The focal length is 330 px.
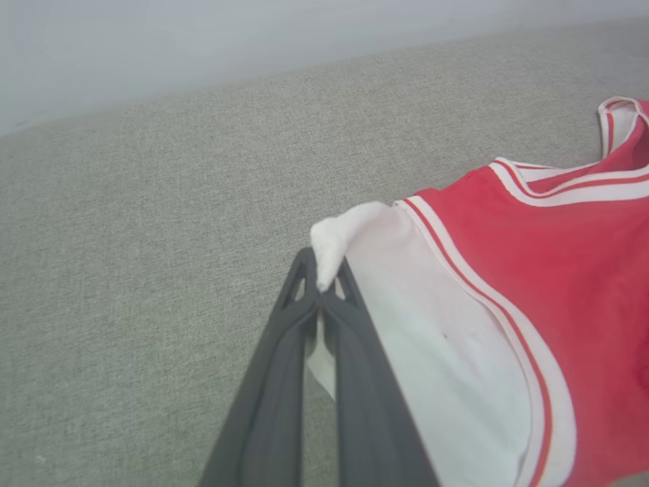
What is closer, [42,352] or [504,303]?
[504,303]

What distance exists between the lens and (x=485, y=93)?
0.275 metres

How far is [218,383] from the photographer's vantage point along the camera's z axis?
172 millimetres

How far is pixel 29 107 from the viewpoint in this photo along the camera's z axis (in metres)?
0.415

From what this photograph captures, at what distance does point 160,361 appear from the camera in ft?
0.585

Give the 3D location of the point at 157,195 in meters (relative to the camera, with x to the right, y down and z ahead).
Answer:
(-0.118, -0.034, 0.236)

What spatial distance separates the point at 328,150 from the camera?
0.811 ft

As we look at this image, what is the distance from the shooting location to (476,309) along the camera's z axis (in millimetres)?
161

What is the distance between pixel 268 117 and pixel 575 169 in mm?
234

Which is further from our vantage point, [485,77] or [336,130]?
[485,77]

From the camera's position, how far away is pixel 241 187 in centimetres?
23.4

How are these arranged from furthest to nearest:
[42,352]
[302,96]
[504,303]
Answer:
[302,96]
[42,352]
[504,303]

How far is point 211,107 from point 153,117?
0.169ft

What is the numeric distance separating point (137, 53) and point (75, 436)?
415 millimetres

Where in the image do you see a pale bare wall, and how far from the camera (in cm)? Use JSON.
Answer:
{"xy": [104, 54], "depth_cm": 38.7}

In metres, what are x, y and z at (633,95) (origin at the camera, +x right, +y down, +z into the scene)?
(0.272, -0.130, 0.269)

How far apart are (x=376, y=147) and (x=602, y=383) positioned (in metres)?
0.191

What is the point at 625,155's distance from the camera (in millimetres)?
212
